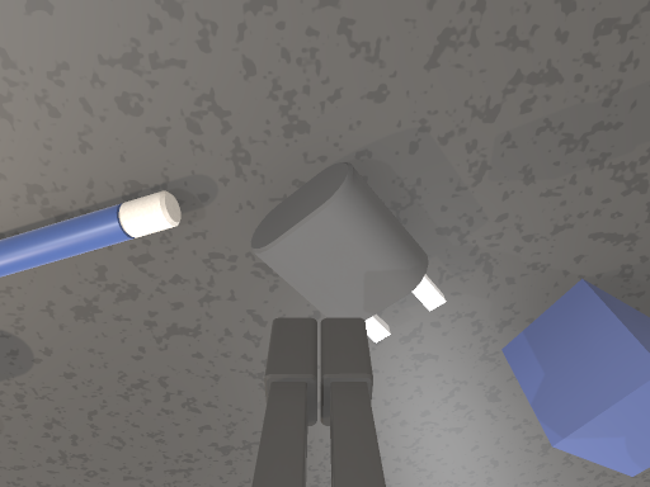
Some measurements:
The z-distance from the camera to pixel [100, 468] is 20.4 centimetres.
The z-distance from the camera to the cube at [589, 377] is 13.6 centimetres.
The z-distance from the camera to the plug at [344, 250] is 11.5 centimetres.
